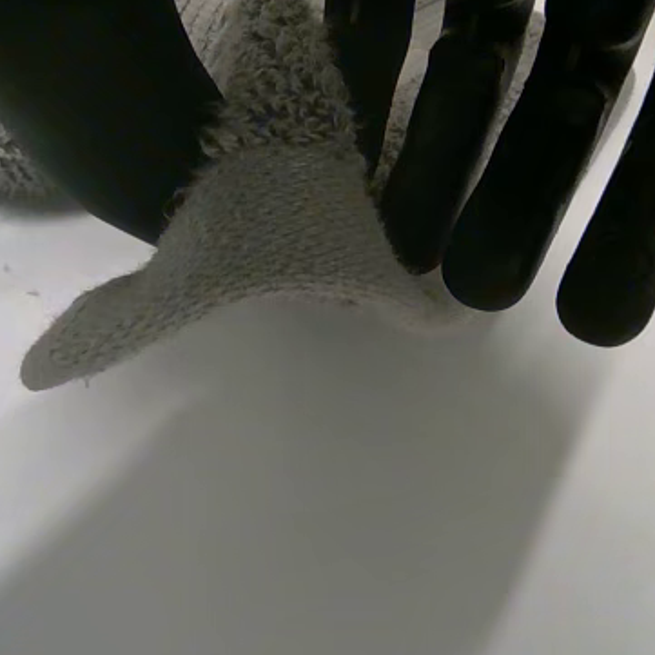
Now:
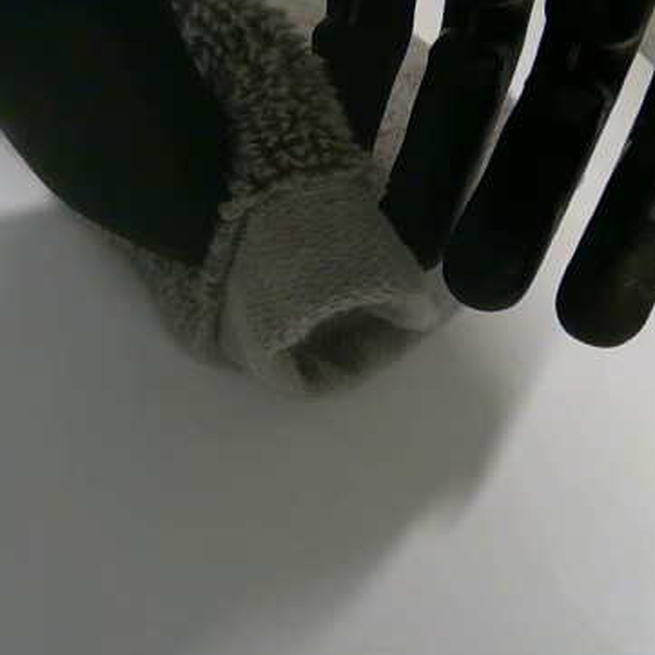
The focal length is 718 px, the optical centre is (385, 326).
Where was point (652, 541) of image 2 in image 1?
out of view
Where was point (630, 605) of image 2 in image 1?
out of view
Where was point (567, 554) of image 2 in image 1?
out of view
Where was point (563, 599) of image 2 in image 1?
out of view
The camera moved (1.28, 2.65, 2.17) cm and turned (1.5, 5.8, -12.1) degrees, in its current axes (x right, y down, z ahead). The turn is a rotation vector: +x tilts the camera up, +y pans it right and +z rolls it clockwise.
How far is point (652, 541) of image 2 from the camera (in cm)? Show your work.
Same point in image 1: out of view, so can't triangulate
Estimated depth ≈ 17.9 cm
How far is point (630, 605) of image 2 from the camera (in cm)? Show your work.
Same point in image 1: out of view, so can't triangulate
Estimated depth ≈ 16.1 cm
